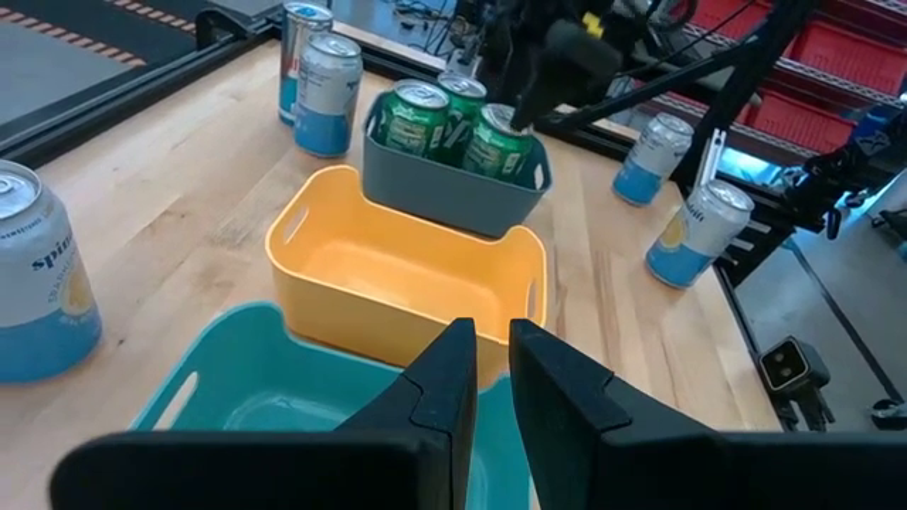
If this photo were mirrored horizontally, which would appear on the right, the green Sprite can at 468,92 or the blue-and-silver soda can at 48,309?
the blue-and-silver soda can

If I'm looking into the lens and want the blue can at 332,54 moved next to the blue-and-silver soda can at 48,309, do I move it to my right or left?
right

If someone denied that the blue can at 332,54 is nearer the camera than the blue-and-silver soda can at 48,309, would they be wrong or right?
right

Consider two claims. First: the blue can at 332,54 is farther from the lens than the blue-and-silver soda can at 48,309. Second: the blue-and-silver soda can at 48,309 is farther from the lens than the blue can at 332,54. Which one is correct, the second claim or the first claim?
the first claim

